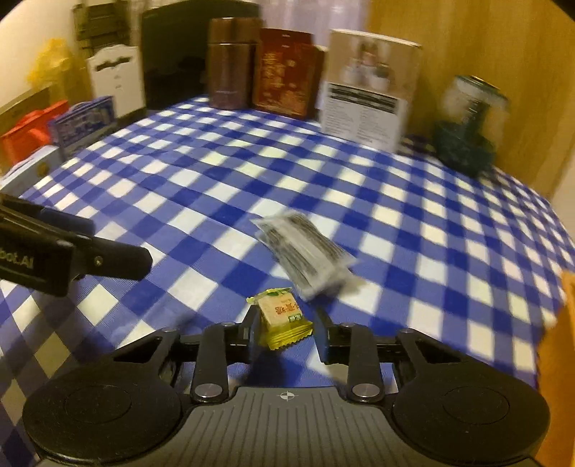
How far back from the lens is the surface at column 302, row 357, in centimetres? Its depth is about 15.5 centimetres.
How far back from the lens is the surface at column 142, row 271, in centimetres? Its depth is about 13.3 centimetres.
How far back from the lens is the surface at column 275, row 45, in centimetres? Its depth is about 37.8 centimetres.
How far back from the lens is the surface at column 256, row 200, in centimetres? Its depth is about 27.1 centimetres.
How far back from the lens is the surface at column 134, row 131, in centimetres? Its depth is about 39.1 centimetres.
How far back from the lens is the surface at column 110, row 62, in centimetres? Its depth is about 88.2 centimetres.
